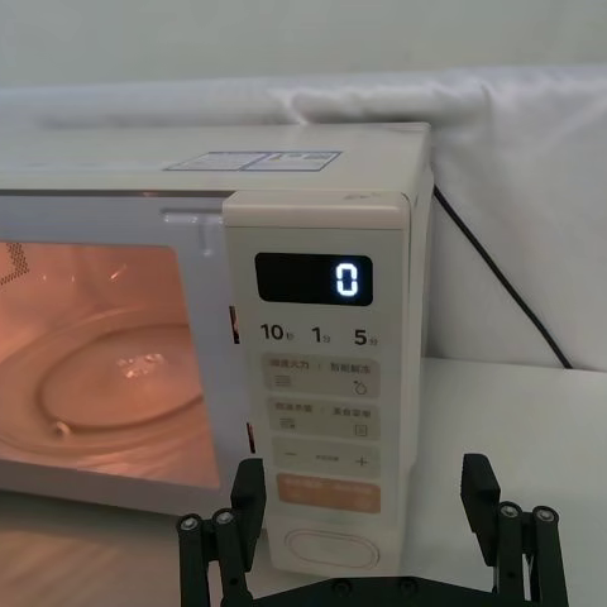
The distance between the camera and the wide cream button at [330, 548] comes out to 29.9 cm.
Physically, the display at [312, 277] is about 5.2 cm in length.
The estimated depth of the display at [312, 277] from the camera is 22.0 cm.
